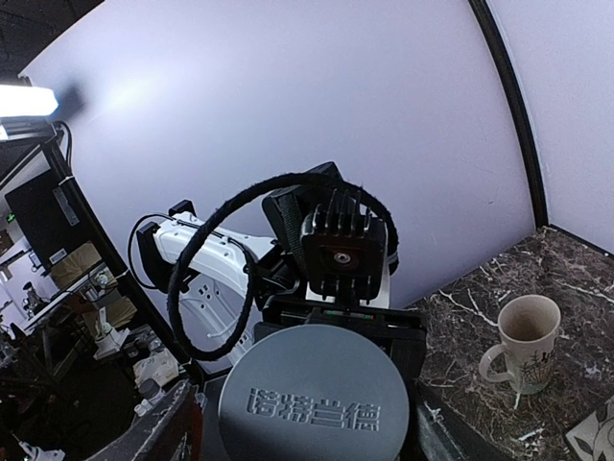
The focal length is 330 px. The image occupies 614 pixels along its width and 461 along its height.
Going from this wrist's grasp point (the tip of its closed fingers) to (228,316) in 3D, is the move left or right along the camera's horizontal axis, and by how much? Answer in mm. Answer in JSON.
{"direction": "left", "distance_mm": 110}

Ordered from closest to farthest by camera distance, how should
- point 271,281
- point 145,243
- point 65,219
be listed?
point 271,281 → point 145,243 → point 65,219

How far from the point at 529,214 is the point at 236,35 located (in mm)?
837

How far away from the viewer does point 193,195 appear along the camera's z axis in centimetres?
66.1

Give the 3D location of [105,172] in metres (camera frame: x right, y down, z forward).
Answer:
(-0.422, -0.129, 0.628)

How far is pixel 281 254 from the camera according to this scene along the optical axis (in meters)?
0.317

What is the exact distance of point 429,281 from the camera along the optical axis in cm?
76.6

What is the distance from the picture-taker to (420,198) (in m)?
0.701

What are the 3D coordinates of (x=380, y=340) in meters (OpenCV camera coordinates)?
(0.045, 0.060, 0.171)

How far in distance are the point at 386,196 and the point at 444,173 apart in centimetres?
15.2

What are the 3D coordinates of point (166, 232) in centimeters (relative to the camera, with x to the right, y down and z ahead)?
(-17.2, 0.2, 40.7)

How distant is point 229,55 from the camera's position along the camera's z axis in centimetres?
58.0

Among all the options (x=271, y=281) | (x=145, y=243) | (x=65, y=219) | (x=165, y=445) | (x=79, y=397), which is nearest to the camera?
(x=165, y=445)

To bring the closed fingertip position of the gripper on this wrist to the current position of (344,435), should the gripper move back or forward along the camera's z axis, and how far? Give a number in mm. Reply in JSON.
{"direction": "back", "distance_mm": 19}

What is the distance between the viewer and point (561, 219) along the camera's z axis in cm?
65.2

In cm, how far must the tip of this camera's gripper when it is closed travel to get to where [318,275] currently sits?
7.2

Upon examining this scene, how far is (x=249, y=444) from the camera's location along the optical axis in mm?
75

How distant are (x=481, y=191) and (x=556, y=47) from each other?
38.5cm

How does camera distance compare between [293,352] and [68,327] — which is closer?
[293,352]

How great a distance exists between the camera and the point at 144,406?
69.8cm

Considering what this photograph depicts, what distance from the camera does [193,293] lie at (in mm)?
485

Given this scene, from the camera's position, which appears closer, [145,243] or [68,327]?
[145,243]

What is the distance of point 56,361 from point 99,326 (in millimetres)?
2699

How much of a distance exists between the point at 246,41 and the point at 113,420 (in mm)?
2741

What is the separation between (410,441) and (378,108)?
25.66 inches

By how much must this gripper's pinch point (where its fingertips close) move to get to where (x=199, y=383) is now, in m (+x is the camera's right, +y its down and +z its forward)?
(-0.262, 0.350, 0.687)

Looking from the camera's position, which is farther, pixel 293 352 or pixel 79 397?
pixel 79 397
